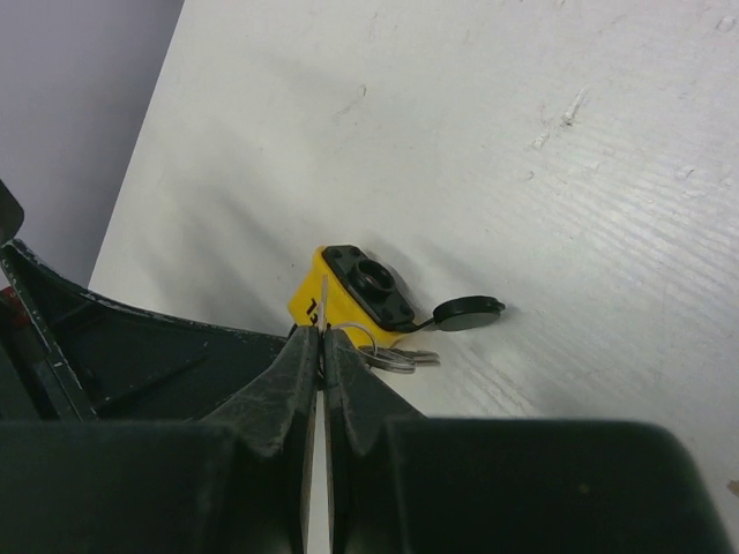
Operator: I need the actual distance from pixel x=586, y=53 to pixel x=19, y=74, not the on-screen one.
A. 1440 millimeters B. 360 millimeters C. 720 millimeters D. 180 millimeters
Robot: B
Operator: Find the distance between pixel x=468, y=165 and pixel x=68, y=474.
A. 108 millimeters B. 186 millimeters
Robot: B
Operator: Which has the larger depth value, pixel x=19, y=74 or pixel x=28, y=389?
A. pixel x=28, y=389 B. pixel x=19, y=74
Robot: B
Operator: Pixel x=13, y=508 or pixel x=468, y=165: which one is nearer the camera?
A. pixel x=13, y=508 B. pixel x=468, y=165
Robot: A
